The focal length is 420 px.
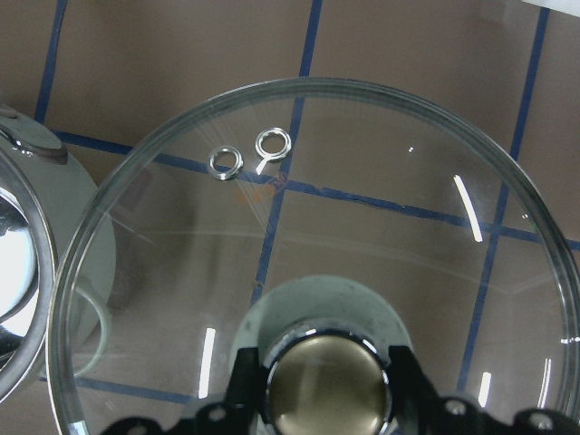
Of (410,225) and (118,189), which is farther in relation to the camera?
(410,225)

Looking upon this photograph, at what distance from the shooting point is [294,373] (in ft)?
0.436

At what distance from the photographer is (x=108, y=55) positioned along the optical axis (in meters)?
0.407

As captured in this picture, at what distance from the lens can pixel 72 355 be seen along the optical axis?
0.623 ft

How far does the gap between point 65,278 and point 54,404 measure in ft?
0.181

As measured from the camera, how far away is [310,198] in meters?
0.444

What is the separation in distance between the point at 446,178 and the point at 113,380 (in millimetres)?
385

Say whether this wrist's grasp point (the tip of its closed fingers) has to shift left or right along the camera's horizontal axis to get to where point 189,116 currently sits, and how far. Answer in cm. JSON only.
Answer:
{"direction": "left", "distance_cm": 6.1}

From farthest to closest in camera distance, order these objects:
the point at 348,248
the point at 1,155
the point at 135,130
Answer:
the point at 348,248
the point at 135,130
the point at 1,155

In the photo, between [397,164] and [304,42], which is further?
[397,164]

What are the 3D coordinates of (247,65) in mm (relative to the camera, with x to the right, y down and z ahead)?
(-48, -149, 418)

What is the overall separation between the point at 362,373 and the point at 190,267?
0.323m

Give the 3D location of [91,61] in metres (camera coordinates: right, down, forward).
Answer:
(-0.199, -0.149, 0.406)

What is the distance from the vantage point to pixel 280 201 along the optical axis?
17.40 inches

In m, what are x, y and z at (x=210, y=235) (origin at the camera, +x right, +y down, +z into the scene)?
(-0.087, 0.021, 0.432)

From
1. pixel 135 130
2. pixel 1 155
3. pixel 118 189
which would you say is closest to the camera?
pixel 118 189

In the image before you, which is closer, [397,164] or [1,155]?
[1,155]

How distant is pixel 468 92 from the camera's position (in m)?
0.436

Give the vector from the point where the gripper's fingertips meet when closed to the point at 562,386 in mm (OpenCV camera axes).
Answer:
(114, 20, 35)

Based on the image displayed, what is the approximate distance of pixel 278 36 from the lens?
0.418 metres

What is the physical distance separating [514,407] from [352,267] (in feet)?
0.636

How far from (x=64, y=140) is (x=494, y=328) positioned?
1.586 ft

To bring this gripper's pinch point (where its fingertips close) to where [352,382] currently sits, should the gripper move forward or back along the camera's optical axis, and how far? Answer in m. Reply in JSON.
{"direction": "back", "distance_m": 0.028}

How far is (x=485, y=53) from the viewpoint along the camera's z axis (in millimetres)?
434

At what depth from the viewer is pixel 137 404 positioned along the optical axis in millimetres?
382

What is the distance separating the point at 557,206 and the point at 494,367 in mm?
186

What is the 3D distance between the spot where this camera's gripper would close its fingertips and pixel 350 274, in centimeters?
29.3
